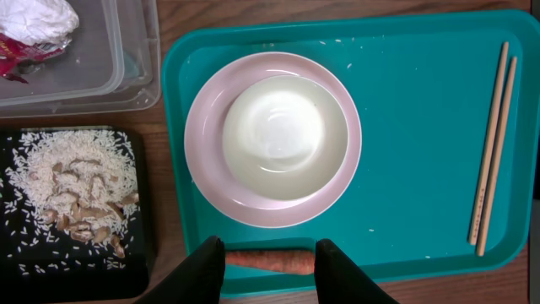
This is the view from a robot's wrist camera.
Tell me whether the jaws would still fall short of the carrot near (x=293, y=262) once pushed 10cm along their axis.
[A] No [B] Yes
[B] Yes
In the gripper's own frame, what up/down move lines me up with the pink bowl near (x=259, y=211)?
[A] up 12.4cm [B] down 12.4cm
[B] down 12.4cm
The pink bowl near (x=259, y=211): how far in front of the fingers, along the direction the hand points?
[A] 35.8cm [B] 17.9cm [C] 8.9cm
[B] 17.9cm
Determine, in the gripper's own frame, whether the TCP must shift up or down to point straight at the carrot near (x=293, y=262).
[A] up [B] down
[B] down
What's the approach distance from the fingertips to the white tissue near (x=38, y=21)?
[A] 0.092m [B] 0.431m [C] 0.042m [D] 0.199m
[D] 0.199m
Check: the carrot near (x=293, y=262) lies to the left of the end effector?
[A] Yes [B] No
[B] No
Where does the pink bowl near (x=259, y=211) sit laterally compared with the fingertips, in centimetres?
Left 1.3cm
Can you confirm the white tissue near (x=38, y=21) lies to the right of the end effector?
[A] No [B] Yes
[A] No
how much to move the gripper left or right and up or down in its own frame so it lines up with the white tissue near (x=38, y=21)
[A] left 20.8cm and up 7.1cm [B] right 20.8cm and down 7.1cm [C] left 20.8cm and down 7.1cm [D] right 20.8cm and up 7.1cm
[A] left 20.8cm and up 7.1cm
